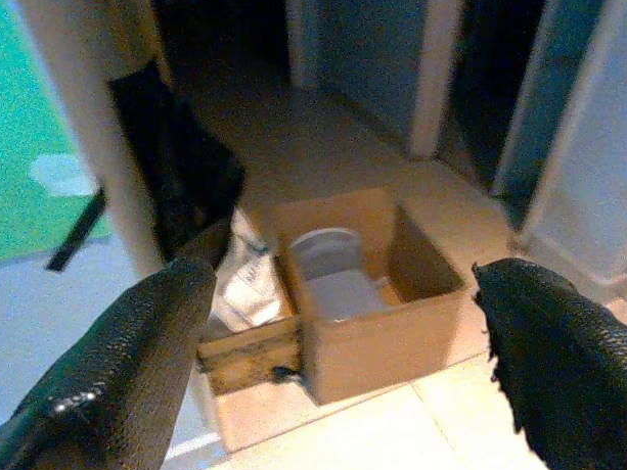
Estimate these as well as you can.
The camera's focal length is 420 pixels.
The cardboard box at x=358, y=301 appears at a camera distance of 89.9 centimeters.
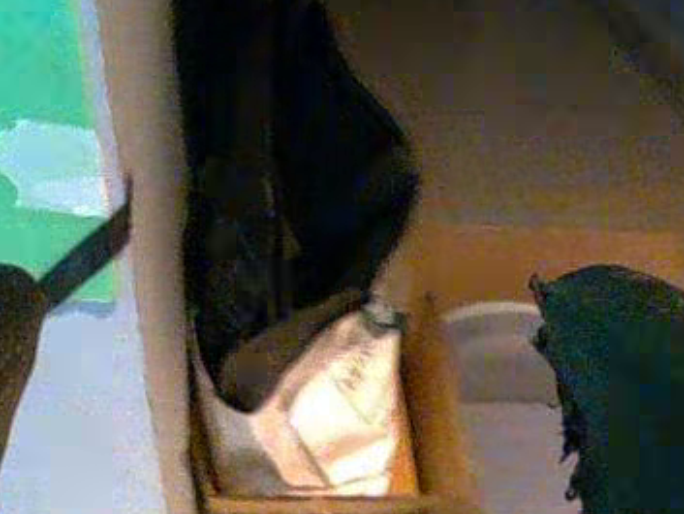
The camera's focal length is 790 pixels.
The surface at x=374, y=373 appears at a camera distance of 75.3 centimeters.
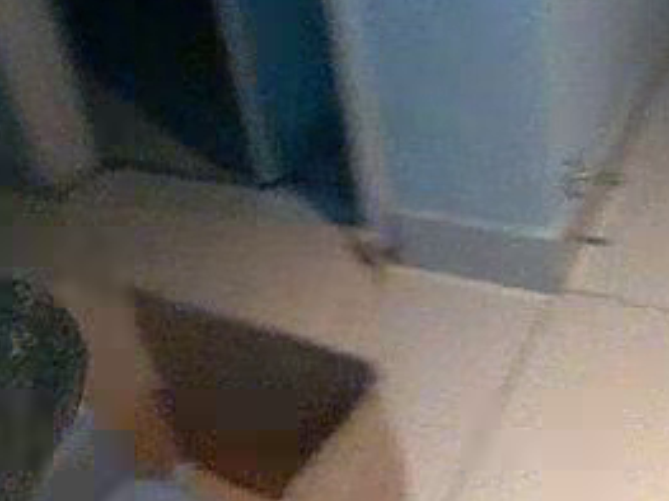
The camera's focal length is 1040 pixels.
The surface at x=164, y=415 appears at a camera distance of 107.1 centimeters.
